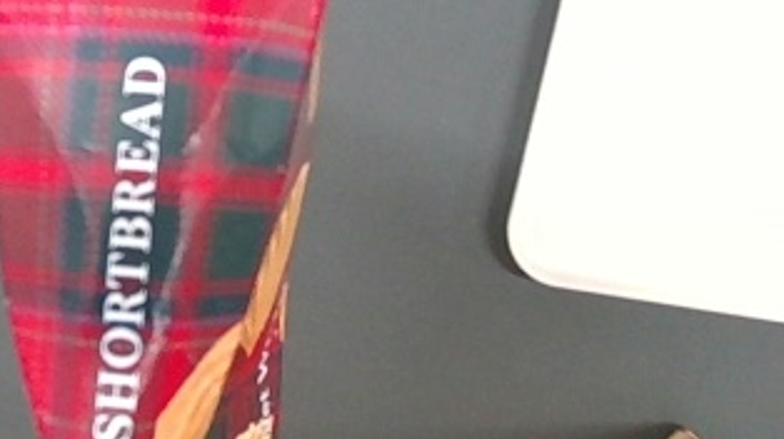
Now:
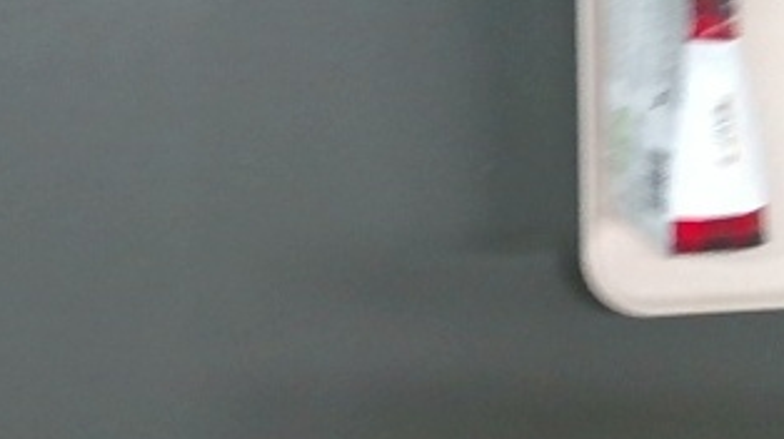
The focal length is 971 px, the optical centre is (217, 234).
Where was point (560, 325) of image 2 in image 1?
[471, 278]
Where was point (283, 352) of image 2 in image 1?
hidden
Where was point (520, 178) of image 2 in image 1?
[469, 138]
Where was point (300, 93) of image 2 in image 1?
hidden
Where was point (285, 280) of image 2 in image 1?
hidden
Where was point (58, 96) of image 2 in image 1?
out of view
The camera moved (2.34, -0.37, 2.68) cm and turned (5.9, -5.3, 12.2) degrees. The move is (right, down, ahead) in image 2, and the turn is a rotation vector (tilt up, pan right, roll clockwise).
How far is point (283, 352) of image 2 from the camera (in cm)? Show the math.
In image 1: hidden, so can't triangulate
Depth by eye ≈ 53.3 cm
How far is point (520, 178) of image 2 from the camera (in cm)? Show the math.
In image 1: (469, 138)
Lens distortion: small
Corrected for the turn = (469, 138) rotated by (-5.9, 5.3, -12.2) degrees = (548, 175)
Shift in x = 548 - 520 = 28 px
Pixels from centre = 548 - 217 = 331 px
Depth = (focal length × move right - pixels from centre × move ahead) / shift = (971 × 2.34 - 331 × 2.68) / 28 = (2272.14 - 887.08) / 28 = 1385.06 / 28 = 49.5 cm
